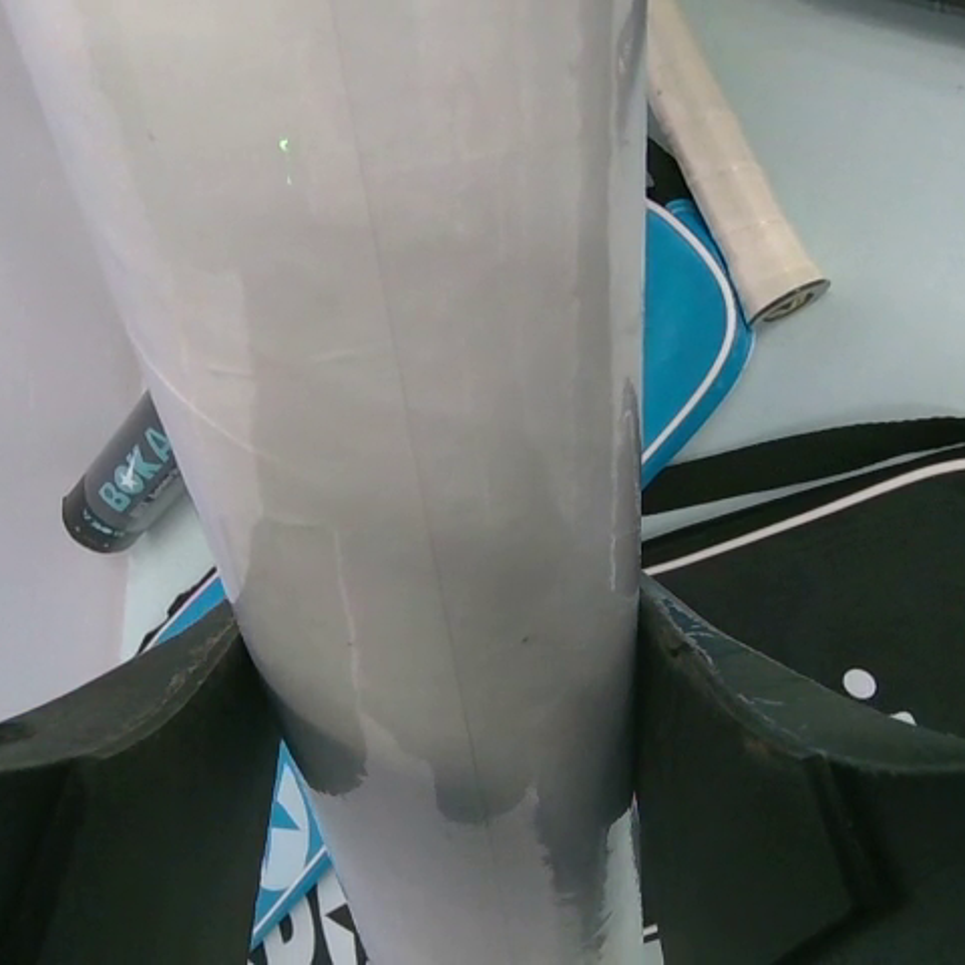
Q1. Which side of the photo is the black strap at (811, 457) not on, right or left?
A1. left

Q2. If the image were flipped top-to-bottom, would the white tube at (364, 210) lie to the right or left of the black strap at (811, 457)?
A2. left

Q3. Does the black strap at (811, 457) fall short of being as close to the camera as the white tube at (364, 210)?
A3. yes

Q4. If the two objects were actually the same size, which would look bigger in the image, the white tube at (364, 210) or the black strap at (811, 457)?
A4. the white tube

